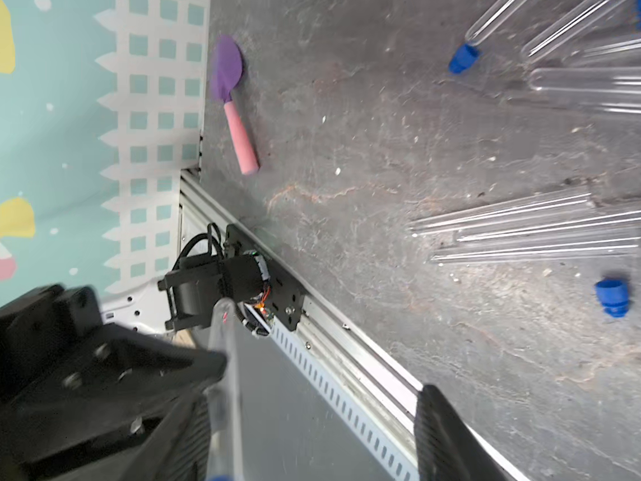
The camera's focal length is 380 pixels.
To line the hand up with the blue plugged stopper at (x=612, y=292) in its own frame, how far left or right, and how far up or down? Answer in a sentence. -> It's 19.6 cm right and 6.6 cm down in the gripper's frame.
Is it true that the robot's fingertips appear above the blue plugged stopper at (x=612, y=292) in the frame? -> No.
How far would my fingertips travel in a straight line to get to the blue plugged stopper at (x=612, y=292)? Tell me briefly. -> 24.7 cm from the fingertips.
